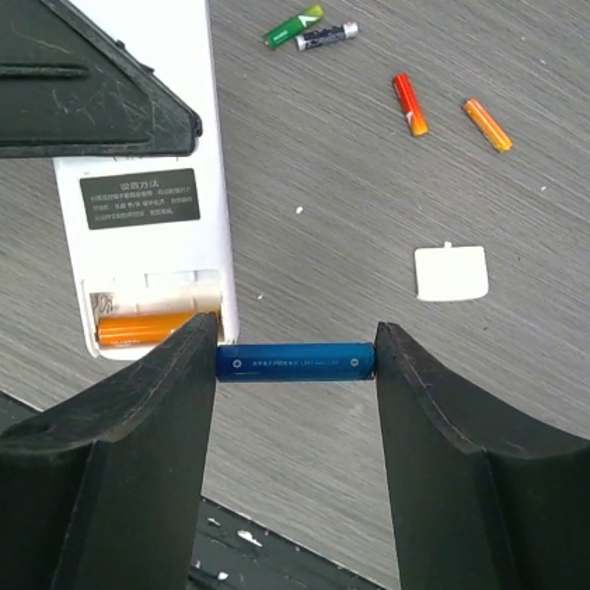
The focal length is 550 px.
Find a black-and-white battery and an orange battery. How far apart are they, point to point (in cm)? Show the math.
Black-and-white battery: at (309, 41), depth ≈ 35.8 cm
Orange battery: at (402, 84), depth ≈ 36.4 cm
Gap in the image plane ≈ 6.8 cm
Depth gap = 36.4 - 35.8 = 0.6 cm
Total distance = √(gap in the image plane² + depth gap²) = √(6.8² + 0.6²) = 6.8 cm
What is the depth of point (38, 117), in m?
0.159
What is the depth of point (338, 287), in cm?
36.1
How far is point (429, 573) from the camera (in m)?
0.084
